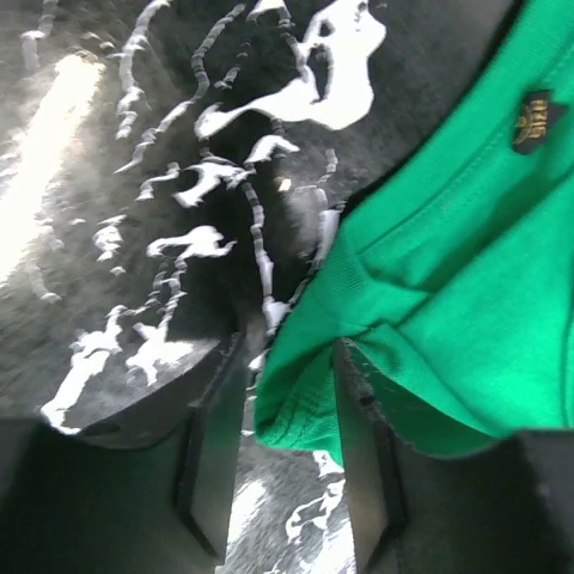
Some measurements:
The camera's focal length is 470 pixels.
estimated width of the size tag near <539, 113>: 0.011 m
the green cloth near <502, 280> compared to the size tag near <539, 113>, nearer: the size tag
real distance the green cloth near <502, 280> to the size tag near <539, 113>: 0.055 m
